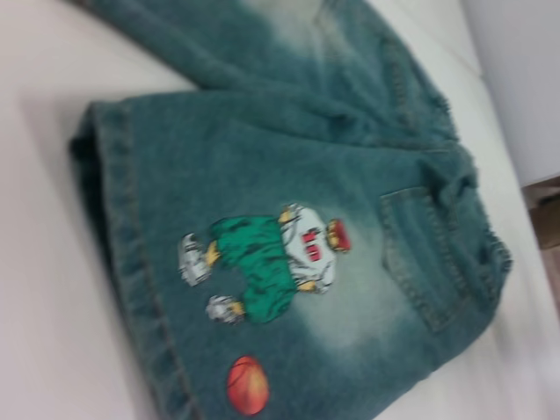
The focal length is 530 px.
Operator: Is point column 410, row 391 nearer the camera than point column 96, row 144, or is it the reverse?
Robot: point column 96, row 144
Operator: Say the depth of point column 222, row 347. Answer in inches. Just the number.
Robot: 10
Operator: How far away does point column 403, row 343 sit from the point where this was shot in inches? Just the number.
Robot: 15
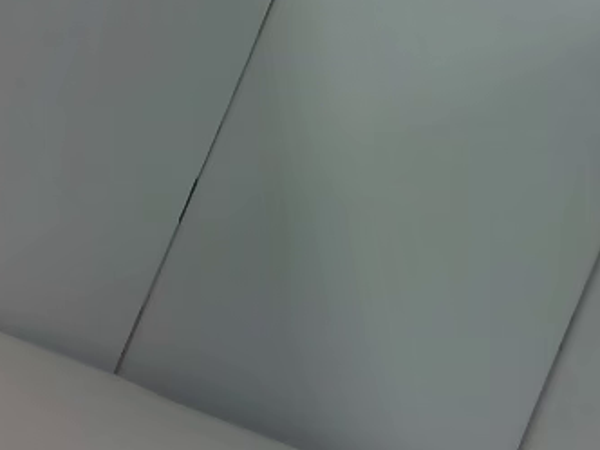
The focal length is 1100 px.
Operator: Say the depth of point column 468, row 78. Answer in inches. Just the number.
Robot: 40
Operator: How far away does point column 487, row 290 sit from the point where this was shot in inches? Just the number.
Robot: 40
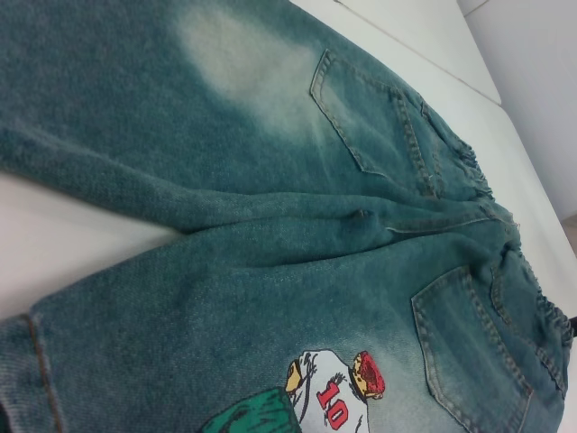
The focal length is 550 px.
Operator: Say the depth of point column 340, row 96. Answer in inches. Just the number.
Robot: 16
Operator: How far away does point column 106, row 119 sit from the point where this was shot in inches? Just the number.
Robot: 9
